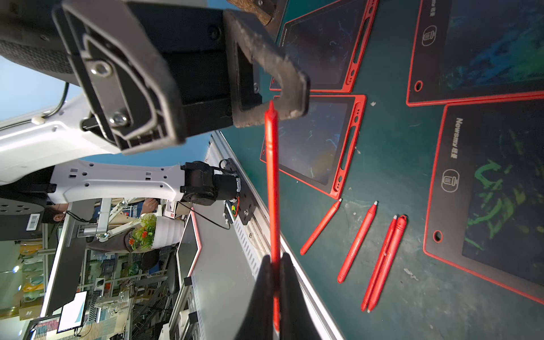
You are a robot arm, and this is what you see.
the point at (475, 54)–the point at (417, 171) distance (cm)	11.6
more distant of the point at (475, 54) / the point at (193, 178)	point at (193, 178)
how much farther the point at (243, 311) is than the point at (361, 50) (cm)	16.0
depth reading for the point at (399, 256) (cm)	21.3
